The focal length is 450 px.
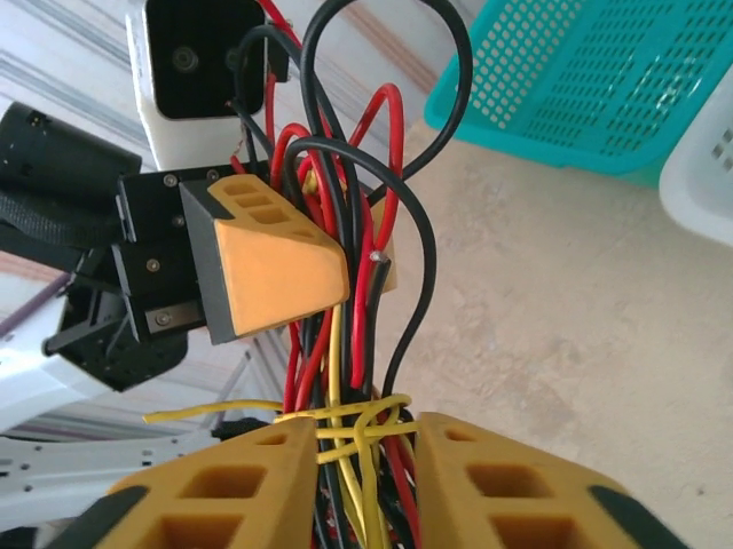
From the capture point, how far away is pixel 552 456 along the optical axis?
0.238 ft

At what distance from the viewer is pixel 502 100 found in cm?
50.0

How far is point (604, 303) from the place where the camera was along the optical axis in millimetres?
376

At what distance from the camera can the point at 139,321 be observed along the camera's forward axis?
17.4cm

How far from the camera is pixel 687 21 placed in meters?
0.406

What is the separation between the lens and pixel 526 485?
7.1 cm

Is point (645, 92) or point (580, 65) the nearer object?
point (645, 92)

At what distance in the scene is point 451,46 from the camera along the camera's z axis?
2.365ft

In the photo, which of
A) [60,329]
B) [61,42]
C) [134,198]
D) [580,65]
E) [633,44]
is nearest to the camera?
[134,198]

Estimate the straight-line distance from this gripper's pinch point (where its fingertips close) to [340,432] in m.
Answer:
0.034

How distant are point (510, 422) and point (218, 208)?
1.154 ft

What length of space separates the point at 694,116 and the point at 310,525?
1.037 feet

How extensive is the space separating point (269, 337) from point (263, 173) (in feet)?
2.013

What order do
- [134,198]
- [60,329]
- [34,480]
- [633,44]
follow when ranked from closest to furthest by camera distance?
1. [134,198]
2. [60,329]
3. [34,480]
4. [633,44]

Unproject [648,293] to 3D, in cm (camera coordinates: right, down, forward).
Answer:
(22.5, 1.7, 35.3)

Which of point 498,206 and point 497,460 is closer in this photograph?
point 497,460

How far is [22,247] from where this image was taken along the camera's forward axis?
223 mm

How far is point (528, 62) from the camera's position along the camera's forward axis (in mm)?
495

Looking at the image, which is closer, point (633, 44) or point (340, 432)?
point (340, 432)

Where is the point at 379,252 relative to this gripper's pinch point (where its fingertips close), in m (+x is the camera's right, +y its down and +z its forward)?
(0.004, -0.039, 0.028)

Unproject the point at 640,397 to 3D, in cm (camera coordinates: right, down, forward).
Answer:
(20.5, 9.3, 33.2)

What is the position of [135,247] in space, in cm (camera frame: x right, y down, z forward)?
(-8.3, -0.9, 16.3)

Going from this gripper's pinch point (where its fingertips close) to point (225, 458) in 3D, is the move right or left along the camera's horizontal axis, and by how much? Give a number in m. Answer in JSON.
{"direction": "left", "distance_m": 0.023}

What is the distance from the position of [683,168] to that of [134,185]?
29.2 cm

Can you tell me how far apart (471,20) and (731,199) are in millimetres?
560

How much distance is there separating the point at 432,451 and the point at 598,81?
0.491 metres

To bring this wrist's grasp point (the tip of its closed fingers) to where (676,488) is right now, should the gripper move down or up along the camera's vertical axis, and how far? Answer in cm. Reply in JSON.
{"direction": "down", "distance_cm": 11.1}
